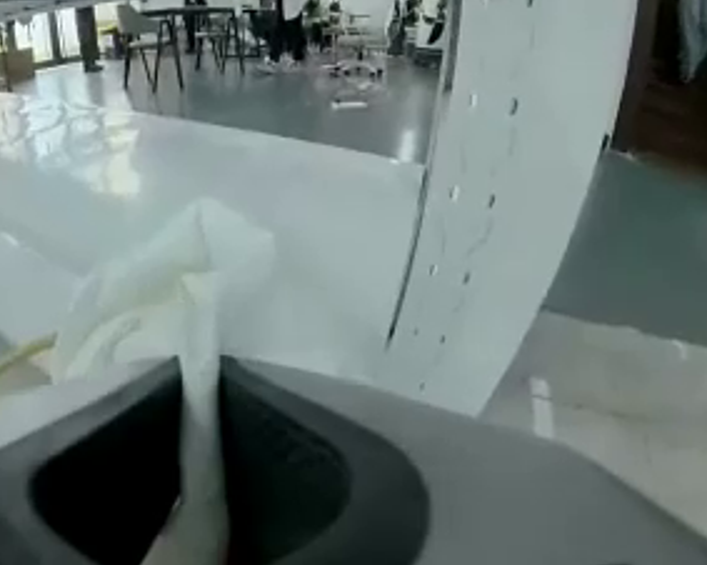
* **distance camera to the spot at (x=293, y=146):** 0.842 m
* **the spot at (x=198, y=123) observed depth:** 0.900 m
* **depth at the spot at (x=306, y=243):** 0.552 m
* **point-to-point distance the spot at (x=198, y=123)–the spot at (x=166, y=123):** 0.096 m
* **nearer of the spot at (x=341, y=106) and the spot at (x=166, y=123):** The spot at (x=166, y=123)
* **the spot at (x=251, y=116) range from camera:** 2.264 m
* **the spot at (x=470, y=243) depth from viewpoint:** 0.269 m
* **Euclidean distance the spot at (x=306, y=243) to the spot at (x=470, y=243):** 0.320 m
